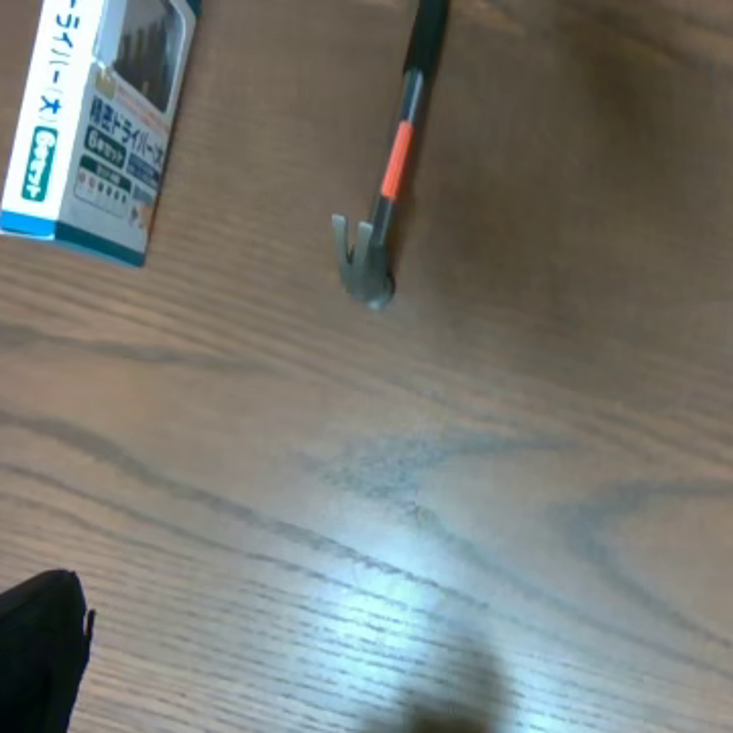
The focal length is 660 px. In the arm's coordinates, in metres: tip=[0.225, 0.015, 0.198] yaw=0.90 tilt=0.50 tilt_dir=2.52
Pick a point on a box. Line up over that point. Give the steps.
Box: pixel (84, 182)
Going straight down, the gripper lands at: (462, 460)
Error right in the image ≈ -0.143 m
Error up in the image ≈ 0.110 m
Image right, in the arm's axes = (cos(yaw), sin(yaw)) = (cos(0.90), sin(0.90)) = (0.622, 0.783)
Image up, in the arm's axes = (-sin(yaw), cos(yaw)) = (-0.783, 0.622)
Move = error right × image right + error up × image up = -0.143 × (0.622, 0.783) + 0.110 × (-0.783, 0.622) = (-0.175, -0.044) m
Goal = tip + move = (0.225, 0.015) + (-0.175, -0.044) = (0.050, -0.029) m
Length of the move = √((-0.175)² + (-0.044)²) = 0.180 m
Already lined up (within 0.02 m)? 0.180 ≥ 0.02, so no
